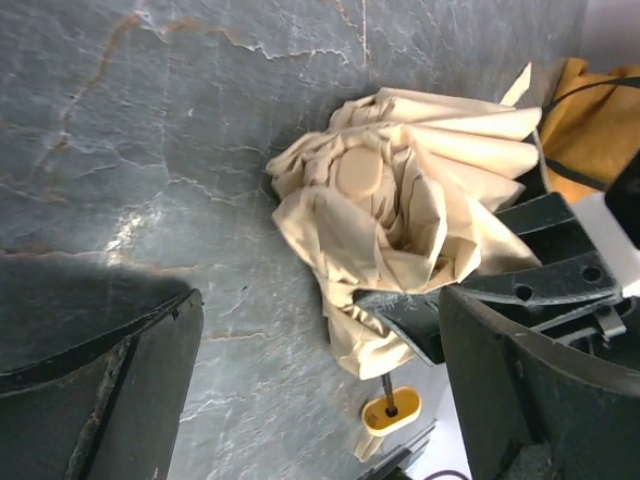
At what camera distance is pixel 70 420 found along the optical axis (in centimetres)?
7.2

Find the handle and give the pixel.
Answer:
(392, 409)

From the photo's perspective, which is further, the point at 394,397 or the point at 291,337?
the point at 394,397

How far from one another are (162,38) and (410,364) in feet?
1.404

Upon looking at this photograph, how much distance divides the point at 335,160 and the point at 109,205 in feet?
0.265

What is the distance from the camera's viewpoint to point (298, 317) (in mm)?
220

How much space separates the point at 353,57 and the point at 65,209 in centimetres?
12.9

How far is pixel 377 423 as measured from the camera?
37.1cm

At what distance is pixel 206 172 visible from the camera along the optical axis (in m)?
0.137

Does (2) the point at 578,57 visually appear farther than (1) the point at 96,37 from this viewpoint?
Yes

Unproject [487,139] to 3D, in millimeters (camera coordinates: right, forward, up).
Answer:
(81, 205, 48)

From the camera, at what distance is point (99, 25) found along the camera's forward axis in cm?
9.7

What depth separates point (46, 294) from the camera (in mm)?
107

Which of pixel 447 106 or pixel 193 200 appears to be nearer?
pixel 193 200

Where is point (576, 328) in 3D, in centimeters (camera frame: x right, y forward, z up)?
(12.9, 21.1, -4.4)

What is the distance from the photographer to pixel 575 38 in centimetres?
63.3

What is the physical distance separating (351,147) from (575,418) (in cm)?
11.7

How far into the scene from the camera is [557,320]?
0.205m
